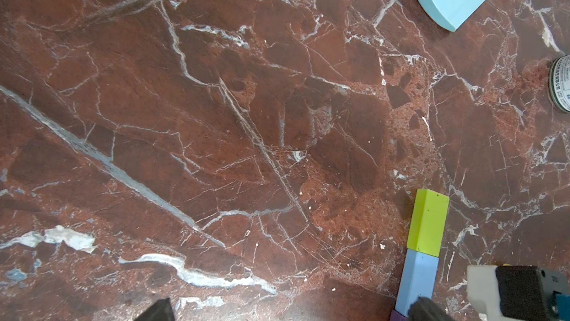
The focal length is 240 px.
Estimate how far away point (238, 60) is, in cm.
21.0
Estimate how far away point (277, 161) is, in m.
0.217
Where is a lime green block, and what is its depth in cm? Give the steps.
Location: (425, 236)
Opposite edges: (422, 252), (434, 191)
Apparent size = sqrt((434 - 422)^2 + (252 - 191)^2) = 62 px
True size: about 5.9 cm
Distance from the camera = focal length * true size / apparent size = 240 * 5.9 / 62 = 22.8 cm
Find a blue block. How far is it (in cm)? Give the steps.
Location: (420, 267)
Opposite edges: (400, 281), (433, 288)
Apparent size = sqrt((433 - 400)^2 + (288 - 281)^2) = 34 px
True size: about 3.3 cm
Distance from the camera = focal length * true size / apparent size = 240 * 3.3 / 34 = 23.3 cm
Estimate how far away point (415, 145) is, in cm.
26.0
